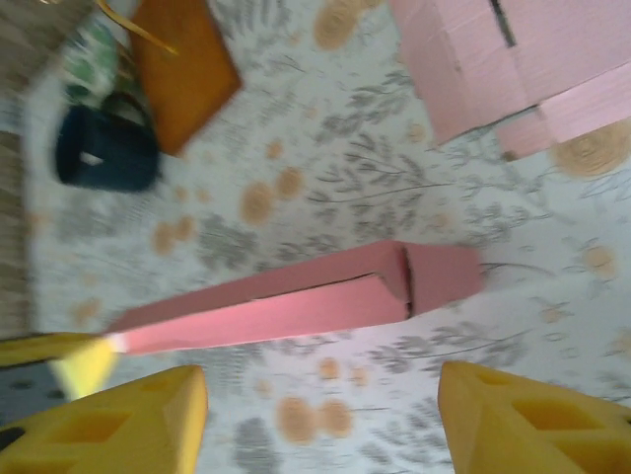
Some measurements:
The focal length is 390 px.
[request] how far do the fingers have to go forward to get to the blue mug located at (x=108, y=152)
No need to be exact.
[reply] 33 centimetres
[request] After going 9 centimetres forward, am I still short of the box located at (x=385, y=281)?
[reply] No
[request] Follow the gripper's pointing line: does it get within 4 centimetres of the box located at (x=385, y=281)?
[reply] Yes
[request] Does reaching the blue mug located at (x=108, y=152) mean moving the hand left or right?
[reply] Left
